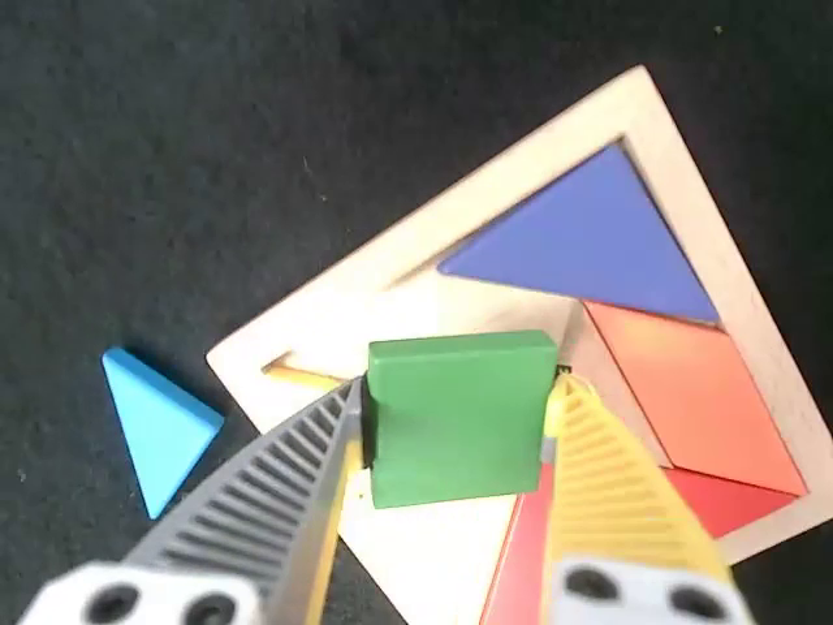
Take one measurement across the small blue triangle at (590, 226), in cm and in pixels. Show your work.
Real size: about 3.4 cm
Edges: (578, 295), (605, 148)
Size in pixels = sqrt((605 - 578)^2 + (295 - 148)^2) = 149 px
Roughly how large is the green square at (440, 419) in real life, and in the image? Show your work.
Real size: about 3.6 cm
Edges: (375, 425), (543, 412)
Size in pixels = sqrt((543 - 375)^2 + (425 - 412)^2) = 169 px
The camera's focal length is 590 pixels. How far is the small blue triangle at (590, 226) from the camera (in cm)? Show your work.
Depth = focal length * real size / size in pixels = 590 * 3.4 / 149 = 13.5 cm
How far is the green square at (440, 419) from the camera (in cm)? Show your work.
Depth = focal length * real size / size in pixels = 590 * 3.6 / 169 = 12.6 cm
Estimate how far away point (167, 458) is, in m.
0.155
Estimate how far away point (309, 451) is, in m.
0.103
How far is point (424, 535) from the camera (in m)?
0.161
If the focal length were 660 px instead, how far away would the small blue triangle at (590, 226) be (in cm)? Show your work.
Depth = focal length * real size / size in pixels = 660 * 3.4 / 149 = 15.1 cm
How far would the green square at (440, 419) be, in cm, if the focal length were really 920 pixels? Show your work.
Depth = focal length * real size / size in pixels = 920 * 3.6 / 169 = 19.6 cm
